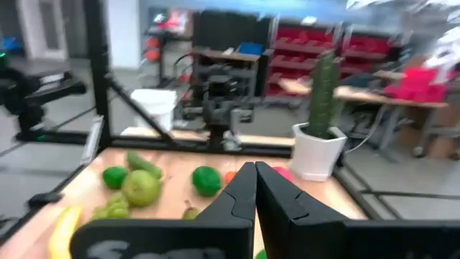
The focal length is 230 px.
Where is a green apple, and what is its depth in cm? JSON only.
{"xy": [141, 187], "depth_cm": 48.8}
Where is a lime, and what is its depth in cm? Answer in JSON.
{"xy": [116, 173], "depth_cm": 55.0}
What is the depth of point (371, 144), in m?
3.210
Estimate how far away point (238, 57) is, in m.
4.278
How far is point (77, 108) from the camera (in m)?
3.539
